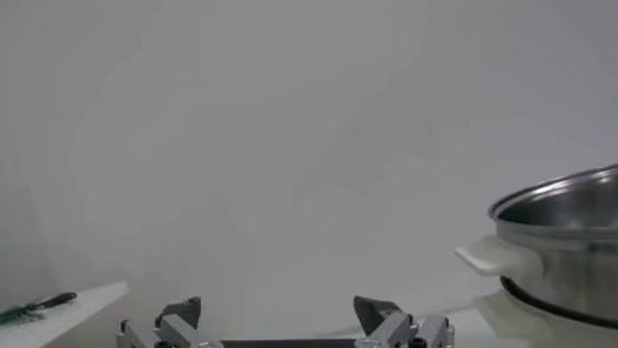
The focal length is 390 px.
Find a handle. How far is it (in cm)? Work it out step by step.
Location: (494, 257)
Opposite edges: (457, 250), (542, 265)
Apparent size = √((542 - 457)² + (265 - 250)²) = 86 px
Physical size ≈ 8.0 cm
Depth = focal length × physical size / apparent size = 390 × 8.0 / 86 = 36.3 cm
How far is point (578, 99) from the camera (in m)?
0.610
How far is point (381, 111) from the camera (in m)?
0.659
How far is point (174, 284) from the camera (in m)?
0.753
